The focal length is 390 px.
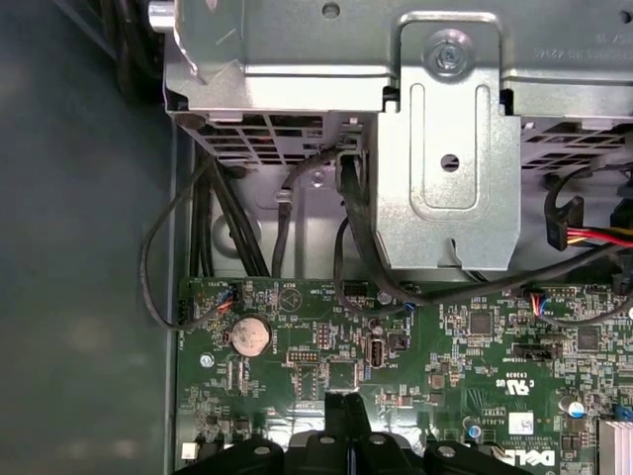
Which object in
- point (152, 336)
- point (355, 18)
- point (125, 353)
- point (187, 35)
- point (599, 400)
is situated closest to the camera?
point (187, 35)

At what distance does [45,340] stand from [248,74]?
0.343ft

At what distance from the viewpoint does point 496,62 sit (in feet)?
0.428

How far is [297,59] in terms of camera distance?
0.132m

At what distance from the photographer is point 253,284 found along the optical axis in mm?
210

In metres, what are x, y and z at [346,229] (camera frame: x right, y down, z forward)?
(0.017, -0.007, 0.225)

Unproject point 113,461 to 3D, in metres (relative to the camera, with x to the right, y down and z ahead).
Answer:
(-0.080, 0.086, 0.152)

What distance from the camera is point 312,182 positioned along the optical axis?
0.734 feet

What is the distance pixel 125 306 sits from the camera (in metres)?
0.161

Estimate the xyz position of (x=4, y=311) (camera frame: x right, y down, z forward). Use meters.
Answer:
(-0.080, 0.018, 0.099)

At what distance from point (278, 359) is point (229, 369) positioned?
0.027 meters

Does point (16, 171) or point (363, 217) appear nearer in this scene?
point (16, 171)

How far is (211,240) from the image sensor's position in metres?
0.228

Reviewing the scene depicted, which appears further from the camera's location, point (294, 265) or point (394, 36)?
point (294, 265)

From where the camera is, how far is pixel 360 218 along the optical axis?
0.138 meters

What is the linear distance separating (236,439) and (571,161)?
0.739 feet

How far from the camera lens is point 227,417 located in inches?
8.19

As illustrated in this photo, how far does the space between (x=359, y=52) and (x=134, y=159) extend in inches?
4.02

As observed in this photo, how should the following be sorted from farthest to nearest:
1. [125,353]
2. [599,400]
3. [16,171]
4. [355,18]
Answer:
[599,400]
[125,353]
[355,18]
[16,171]

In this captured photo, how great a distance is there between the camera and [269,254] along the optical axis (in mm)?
227

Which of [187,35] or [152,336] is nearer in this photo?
[187,35]

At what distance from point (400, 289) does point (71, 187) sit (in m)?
0.123

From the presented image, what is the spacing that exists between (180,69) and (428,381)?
0.187 meters
